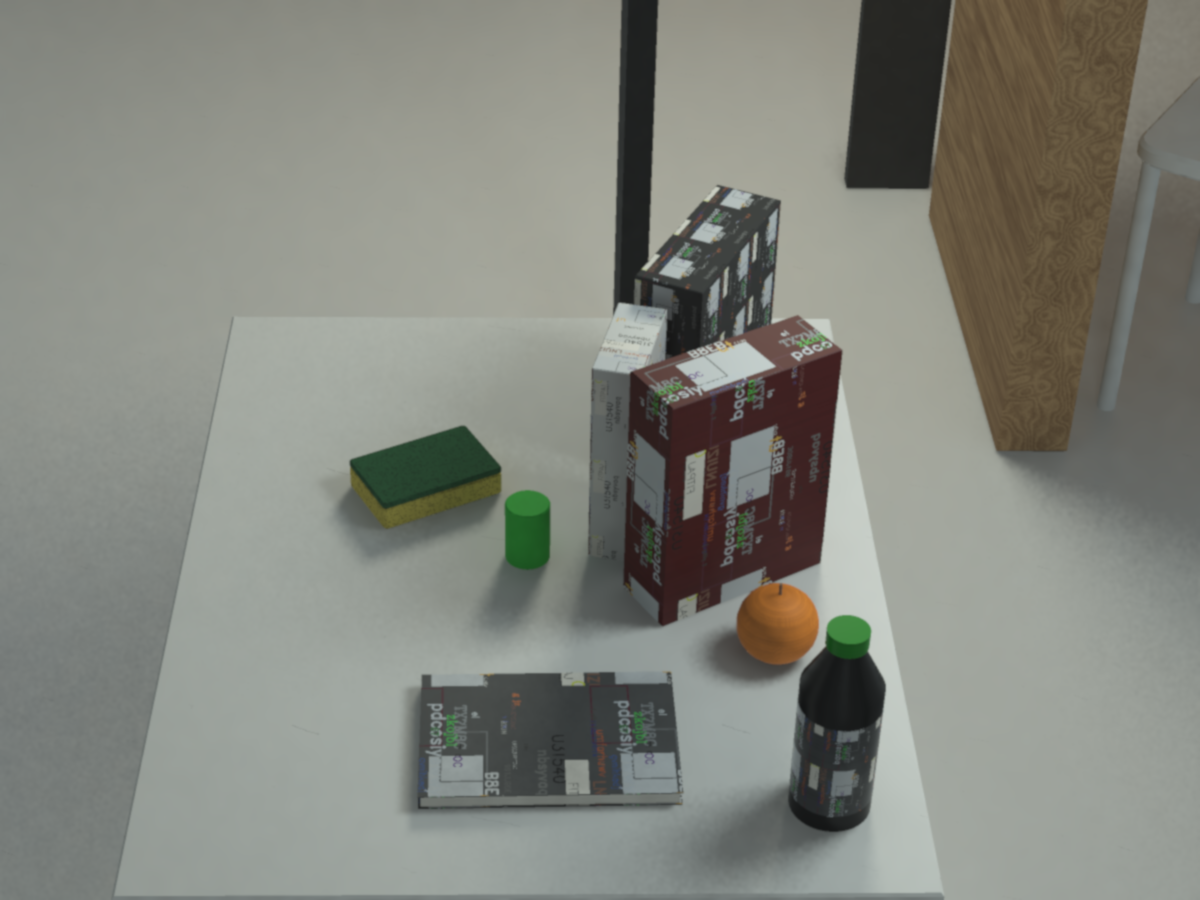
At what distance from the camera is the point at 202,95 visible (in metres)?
4.20

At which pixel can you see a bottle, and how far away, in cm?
(837, 730), 148.2 cm

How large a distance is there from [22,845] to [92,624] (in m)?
0.41

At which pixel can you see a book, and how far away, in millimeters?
(548, 740), 1591 millimeters

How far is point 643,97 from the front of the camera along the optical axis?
296.1cm

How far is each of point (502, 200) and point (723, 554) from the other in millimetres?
2262

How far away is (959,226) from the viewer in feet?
11.77

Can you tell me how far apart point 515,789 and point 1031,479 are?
6.066ft

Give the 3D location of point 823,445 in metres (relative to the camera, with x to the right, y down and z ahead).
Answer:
(0.175, -0.004, 1.705)

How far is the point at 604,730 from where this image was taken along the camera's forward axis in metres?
1.60

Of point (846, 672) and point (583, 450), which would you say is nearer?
point (846, 672)

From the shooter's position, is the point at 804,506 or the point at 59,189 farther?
the point at 59,189

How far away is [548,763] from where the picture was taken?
1572 millimetres

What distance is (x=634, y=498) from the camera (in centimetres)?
168.7

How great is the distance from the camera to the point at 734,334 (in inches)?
72.38

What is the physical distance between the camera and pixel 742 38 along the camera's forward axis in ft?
14.58

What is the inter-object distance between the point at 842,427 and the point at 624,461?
0.966 feet

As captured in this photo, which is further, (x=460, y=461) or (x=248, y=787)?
(x=460, y=461)

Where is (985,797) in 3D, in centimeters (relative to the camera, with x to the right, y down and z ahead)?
(47.9, 43.2, 271.3)
